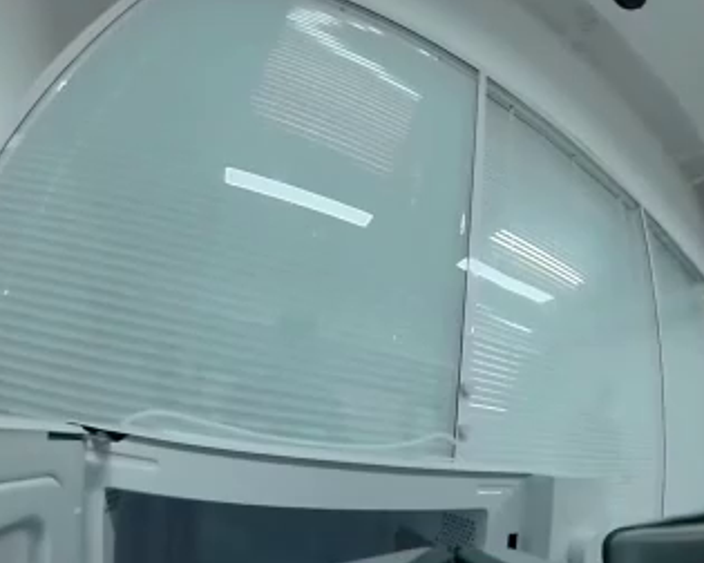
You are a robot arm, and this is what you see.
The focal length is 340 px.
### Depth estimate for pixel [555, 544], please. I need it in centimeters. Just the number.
18.2

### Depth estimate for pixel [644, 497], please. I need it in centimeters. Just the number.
72.4

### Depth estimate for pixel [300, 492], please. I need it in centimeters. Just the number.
18.9

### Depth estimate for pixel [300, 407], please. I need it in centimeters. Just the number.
56.7

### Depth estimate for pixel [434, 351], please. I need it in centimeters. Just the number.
68.5

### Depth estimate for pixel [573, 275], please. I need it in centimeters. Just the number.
96.8

